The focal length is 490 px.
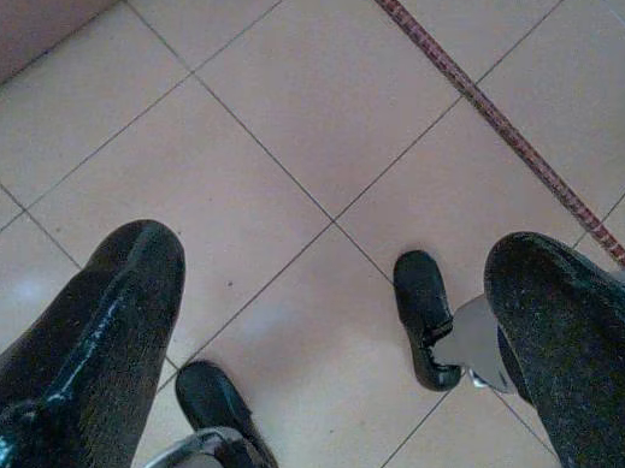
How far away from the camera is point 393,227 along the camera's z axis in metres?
0.701

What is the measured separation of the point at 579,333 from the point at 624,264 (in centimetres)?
82.4

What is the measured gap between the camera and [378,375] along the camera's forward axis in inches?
26.93

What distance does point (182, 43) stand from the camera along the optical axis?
67.4 cm

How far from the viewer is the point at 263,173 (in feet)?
2.217

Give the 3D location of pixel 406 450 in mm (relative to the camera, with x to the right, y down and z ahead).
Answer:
(132, 305, 685)

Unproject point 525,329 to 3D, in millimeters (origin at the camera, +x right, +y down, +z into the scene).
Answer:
(40, 18, 91)

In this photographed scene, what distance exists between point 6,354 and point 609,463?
8.4 centimetres

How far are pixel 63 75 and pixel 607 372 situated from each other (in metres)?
0.735

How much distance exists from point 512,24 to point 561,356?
31.98 inches

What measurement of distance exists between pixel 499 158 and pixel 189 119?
463 millimetres

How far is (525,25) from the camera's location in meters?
0.762

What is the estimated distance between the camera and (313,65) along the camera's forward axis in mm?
700

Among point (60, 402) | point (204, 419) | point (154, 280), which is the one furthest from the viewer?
point (204, 419)

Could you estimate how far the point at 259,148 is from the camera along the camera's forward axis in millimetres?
679

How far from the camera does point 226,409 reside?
632 mm

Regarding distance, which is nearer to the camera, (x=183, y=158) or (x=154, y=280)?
(x=154, y=280)

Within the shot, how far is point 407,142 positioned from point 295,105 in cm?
17.4

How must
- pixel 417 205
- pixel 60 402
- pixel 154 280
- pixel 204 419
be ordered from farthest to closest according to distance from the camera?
1. pixel 417 205
2. pixel 204 419
3. pixel 154 280
4. pixel 60 402

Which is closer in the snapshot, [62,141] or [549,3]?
[62,141]

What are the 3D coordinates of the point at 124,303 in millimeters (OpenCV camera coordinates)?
(-28, 10, 70)

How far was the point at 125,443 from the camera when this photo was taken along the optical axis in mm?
75

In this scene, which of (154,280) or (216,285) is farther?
(216,285)
